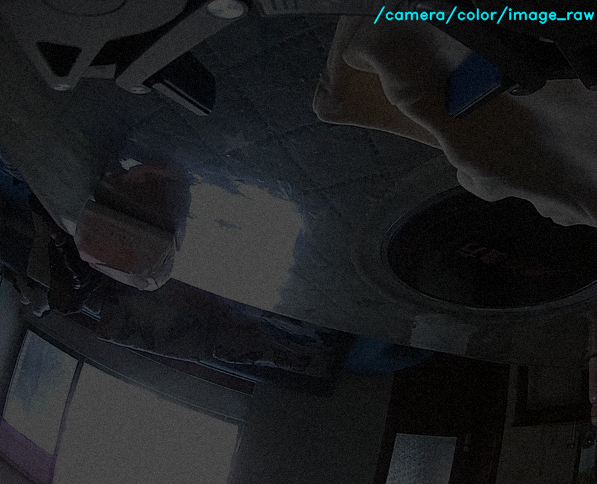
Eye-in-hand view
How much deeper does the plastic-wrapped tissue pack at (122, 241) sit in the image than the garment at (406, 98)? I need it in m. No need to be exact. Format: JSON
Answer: {"answer_m": 0.2}
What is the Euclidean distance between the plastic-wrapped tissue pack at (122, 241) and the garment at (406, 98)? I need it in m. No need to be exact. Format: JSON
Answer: {"answer_m": 0.3}
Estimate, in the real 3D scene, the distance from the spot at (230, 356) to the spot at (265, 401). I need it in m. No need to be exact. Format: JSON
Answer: {"answer_m": 0.4}
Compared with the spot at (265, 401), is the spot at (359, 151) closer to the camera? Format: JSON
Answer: {"answer": true}
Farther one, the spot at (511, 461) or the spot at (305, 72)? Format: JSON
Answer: {"answer": "spot at (511, 461)"}
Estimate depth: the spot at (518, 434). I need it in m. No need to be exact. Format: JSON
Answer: {"answer_m": 1.8}
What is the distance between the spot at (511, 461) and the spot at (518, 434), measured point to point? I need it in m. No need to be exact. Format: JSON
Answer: {"answer_m": 0.2}
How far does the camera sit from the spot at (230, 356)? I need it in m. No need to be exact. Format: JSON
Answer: {"answer_m": 1.7}
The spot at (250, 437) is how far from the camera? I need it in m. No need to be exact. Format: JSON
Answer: {"answer_m": 1.8}
